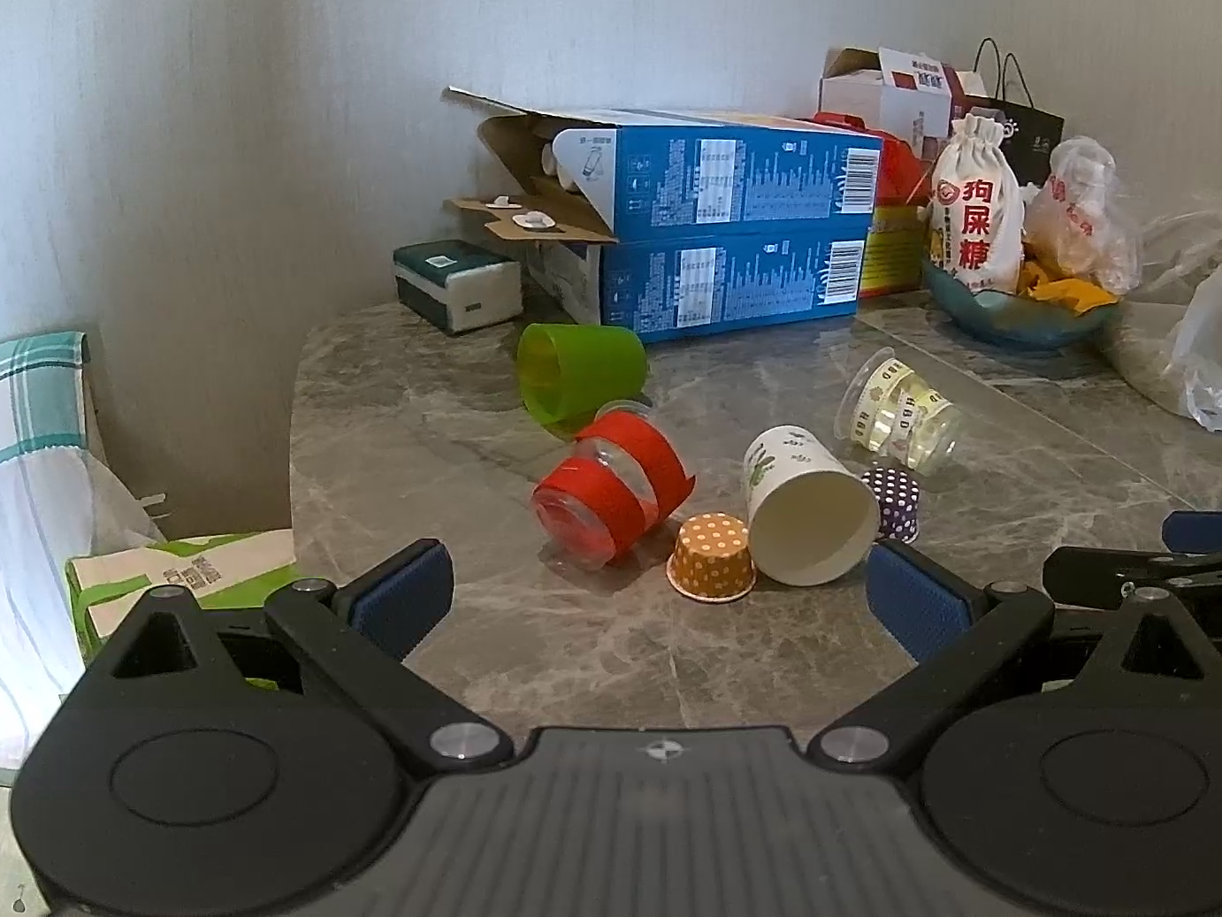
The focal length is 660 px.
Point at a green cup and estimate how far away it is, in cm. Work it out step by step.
Position in the image: (571, 371)
Edge pixels: (517, 374), (646, 374)
Size in the image = 646 - 517 = 129 px
True size ~ 10.0 cm
Distance = focal length * true size / size in the image = 660 * 10.0 / 129 = 51.2 cm
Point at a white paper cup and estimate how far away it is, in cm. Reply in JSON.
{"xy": [813, 519], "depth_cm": 33.4}
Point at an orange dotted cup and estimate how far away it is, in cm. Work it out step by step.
Position in the image: (709, 568)
Edge pixels: (699, 514), (717, 602)
Size in the image = sqrt((717 - 699)**2 + (602 - 514)**2) = 90 px
True size ~ 4.9 cm
Distance = focal length * true size / size in the image = 660 * 4.9 / 90 = 35.9 cm
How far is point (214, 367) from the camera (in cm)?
65.6
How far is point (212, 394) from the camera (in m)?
0.666
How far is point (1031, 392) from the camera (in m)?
0.571
